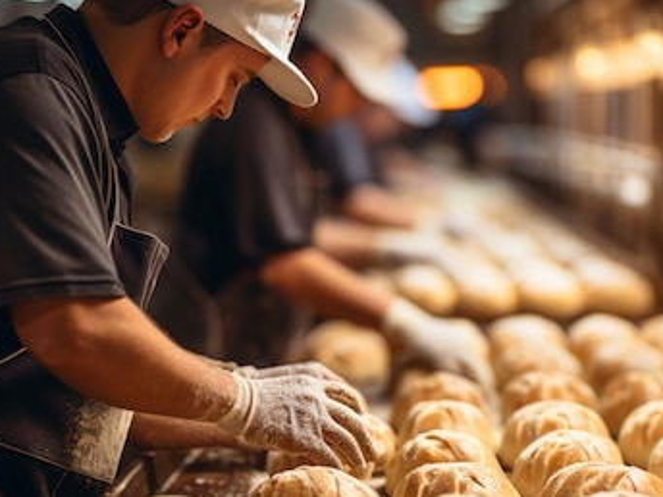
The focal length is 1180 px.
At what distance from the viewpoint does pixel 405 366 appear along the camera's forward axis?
12.1 feet

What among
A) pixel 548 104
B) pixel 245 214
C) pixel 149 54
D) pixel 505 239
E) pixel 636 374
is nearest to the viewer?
pixel 149 54

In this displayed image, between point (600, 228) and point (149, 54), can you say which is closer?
point (149, 54)

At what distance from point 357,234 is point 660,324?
2.39 meters

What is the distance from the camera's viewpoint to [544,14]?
1044 cm

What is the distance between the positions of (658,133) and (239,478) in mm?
3598

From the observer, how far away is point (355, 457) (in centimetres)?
239

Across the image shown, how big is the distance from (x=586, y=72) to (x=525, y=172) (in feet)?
16.7

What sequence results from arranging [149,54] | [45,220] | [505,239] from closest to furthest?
[45,220] < [149,54] < [505,239]

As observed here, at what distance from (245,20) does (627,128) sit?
5948 millimetres

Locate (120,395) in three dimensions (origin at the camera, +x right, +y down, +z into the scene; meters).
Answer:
(-0.35, 0.25, 2.01)

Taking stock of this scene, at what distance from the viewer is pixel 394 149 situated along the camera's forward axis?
1507cm

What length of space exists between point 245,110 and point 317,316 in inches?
68.0

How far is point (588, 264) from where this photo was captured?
5.41 meters

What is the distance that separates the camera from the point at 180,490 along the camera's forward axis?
2.65 metres

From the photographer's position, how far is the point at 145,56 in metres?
2.33

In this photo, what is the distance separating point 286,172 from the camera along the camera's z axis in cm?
407

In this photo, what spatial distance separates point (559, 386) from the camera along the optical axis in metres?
3.14

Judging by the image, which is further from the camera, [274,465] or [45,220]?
[274,465]

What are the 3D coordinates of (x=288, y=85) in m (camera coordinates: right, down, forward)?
(-0.09, -0.35, 2.57)

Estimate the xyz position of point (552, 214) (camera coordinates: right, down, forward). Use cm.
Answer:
(171, -26, 904)

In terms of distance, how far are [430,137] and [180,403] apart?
67.0 feet
